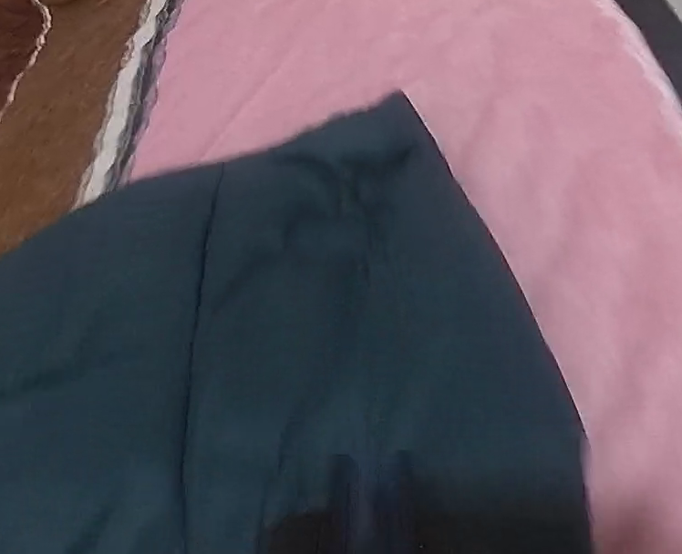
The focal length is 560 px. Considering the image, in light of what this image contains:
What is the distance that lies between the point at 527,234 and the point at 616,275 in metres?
0.04

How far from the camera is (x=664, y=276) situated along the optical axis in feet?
0.58

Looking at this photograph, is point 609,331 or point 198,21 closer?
point 609,331

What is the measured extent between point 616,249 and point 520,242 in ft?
0.12

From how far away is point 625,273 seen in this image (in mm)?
185

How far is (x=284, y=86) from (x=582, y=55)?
0.590 ft

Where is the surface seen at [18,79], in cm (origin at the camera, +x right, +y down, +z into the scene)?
(-51.1, -32.4, 74.6)

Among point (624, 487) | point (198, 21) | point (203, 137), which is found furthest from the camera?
point (198, 21)

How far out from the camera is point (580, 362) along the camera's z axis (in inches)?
6.96

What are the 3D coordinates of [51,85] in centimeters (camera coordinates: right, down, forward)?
(-37.0, -25.2, 62.1)

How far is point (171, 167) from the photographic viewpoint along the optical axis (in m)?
0.35

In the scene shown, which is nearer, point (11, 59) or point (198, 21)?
point (198, 21)

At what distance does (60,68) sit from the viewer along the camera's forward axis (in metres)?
0.64

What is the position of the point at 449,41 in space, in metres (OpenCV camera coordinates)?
(0.059, -0.134, 0.293)

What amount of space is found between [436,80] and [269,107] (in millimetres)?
107

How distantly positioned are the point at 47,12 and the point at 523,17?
93.7 centimetres

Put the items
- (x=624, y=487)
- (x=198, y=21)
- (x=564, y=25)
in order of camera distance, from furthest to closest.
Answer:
(x=198, y=21)
(x=564, y=25)
(x=624, y=487)

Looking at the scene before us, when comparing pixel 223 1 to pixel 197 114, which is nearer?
pixel 197 114

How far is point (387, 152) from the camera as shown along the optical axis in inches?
9.07

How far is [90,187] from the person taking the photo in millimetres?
405

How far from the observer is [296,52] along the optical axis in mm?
355

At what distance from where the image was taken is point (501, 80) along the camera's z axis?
25.9cm

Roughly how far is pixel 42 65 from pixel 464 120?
72.5 centimetres
